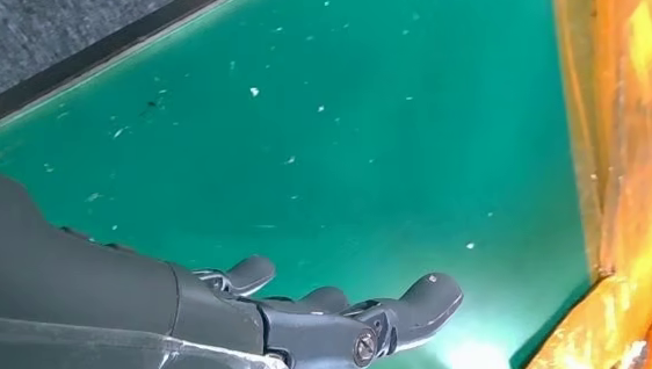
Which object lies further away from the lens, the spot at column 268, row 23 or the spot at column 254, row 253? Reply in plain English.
The spot at column 254, row 253 lies farther out.
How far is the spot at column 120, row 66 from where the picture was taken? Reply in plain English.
The camera is 0.169 m from the spot at column 120, row 66.
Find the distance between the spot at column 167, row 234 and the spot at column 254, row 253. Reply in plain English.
About 0.041 m.
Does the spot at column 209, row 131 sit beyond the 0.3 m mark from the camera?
No.
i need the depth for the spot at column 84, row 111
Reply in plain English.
Around 0.168 m.
